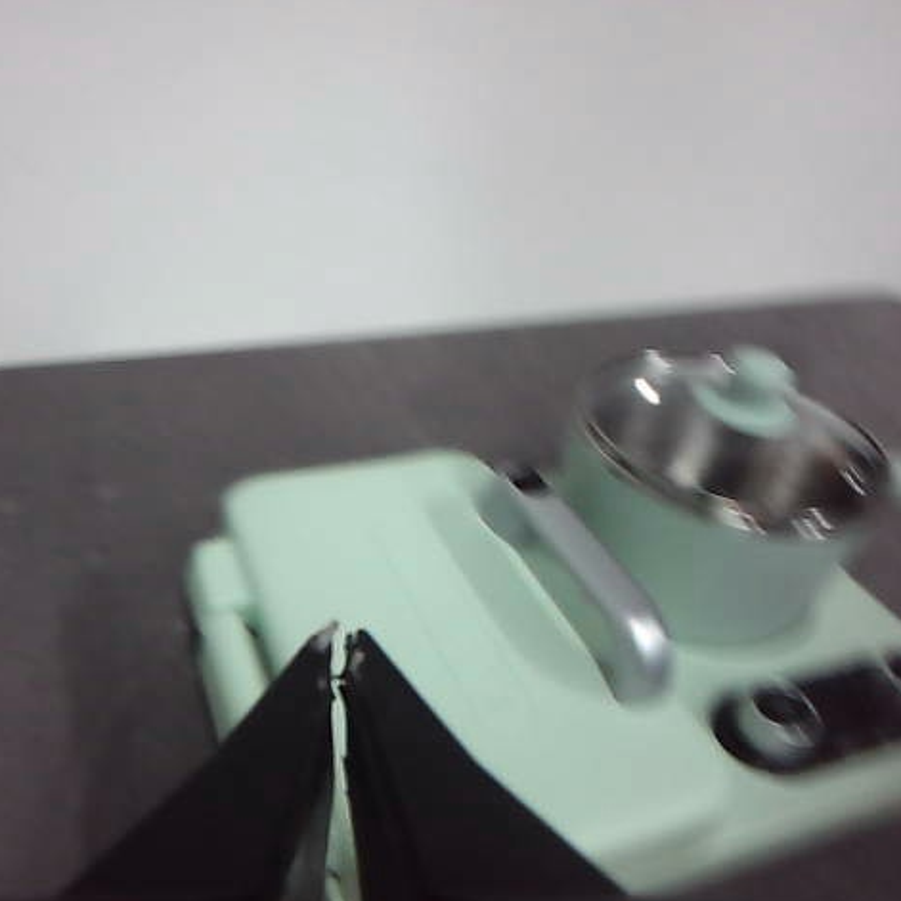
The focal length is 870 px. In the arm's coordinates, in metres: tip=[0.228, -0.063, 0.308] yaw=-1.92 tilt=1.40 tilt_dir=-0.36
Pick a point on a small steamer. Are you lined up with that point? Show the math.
Small steamer: pixel (727, 519)
Going straight down, the gripper lands: below the picture
Error right in the picture ≈ 0.186 m
Error up in the picture ≈ 0.243 m
Picture right, in the arm's axes = (cos(yaw), sin(yaw)) = (cos(-1.92), sin(-1.92)) = (-0.342, -0.940)
Picture up, in the arm's axes = (-sin(yaw), cos(yaw)) = (0.940, -0.342)
Move = error right · picture right + error up · picture up = 0.186 · (-0.342, -0.940) + 0.243 · (0.940, -0.342) = (0.165, -0.258) m
Goal = tip + move = (0.228, -0.063) + (0.165, -0.258) = (0.393, -0.321) m
Length of the move = √(0.165² + (-0.258)²) = 0.306 m
Lined up (within 0.02 m)? 0.306 ≥ 0.02, so no
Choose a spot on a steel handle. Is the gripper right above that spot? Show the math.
Steel handle: pixel (584, 576)
Going straight down, the gripper lands: below the picture
Error right in the picture ≈ 0.117 m
Error up in the picture ≈ 0.222 m
Picture right, in the arm's axes = (cos(yaw), sin(yaw)) = (cos(-1.92), sin(-1.92)) = (-0.342, -0.940)
Picture up, in the arm's axes = (-sin(yaw), cos(yaw)) = (0.940, -0.342)
Move = error right · picture right + error up · picture up = 0.117 · (-0.342, -0.940) + 0.222 · (0.940, -0.342) = (0.169, -0.186) m
Goal = tip + move = (0.228, -0.063) + (0.169, -0.186) = (0.397, -0.249) m
Length of the move = √(0.169² + (-0.186)²) = 0.251 m
Lined up (within 0.02 m)? 0.251 ≥ 0.02, so no
